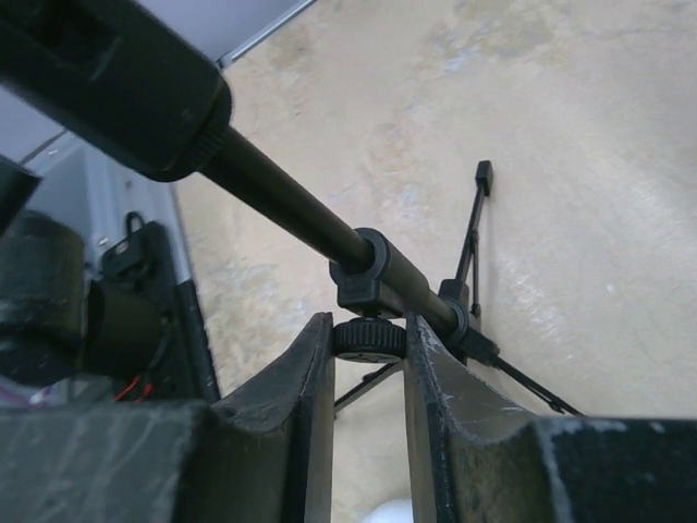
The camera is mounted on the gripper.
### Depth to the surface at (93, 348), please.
12 inches

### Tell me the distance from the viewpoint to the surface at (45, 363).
11 inches

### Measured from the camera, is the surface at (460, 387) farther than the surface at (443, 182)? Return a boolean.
false

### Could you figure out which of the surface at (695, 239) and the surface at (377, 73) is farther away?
the surface at (377, 73)

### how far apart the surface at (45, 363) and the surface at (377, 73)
12 inches

